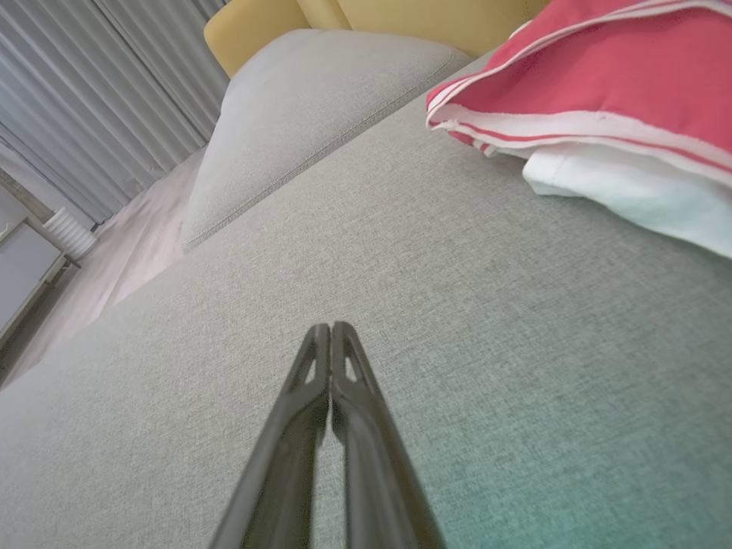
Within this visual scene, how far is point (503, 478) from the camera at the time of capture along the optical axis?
123 mm

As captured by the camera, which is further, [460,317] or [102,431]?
[102,431]

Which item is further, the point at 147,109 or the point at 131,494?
the point at 147,109

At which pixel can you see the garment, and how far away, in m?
(631, 99), 0.163 m

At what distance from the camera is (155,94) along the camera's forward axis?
3.033 meters

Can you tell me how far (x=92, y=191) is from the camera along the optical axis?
3.280m

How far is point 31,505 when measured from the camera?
210 millimetres

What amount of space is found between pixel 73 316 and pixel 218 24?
1928 millimetres

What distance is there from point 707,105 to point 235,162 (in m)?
0.631

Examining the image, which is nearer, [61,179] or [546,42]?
[546,42]

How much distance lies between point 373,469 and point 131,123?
3.864 metres

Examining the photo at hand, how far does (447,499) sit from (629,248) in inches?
4.68

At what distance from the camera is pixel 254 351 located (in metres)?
0.211

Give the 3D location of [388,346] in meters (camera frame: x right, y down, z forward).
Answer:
(0.010, 0.034, 0.174)

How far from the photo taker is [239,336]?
227 mm

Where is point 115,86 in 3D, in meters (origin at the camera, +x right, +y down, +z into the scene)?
(-2.009, -1.520, 2.918)

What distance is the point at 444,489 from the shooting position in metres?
0.127

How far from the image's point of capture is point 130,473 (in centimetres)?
18.8
